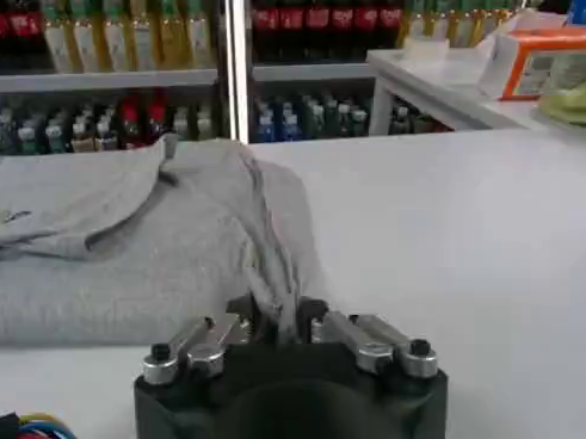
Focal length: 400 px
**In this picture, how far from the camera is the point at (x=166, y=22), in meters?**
Estimated at 1.002 meters.

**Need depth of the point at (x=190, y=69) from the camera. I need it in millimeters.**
That's 1054 millimeters.

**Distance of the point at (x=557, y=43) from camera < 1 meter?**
yes

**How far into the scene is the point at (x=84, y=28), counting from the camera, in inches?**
About 37.8 inches from the camera.

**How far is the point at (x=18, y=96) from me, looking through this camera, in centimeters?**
The depth is 105.4 centimeters.

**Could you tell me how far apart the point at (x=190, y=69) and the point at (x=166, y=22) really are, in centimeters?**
~12.7 centimeters

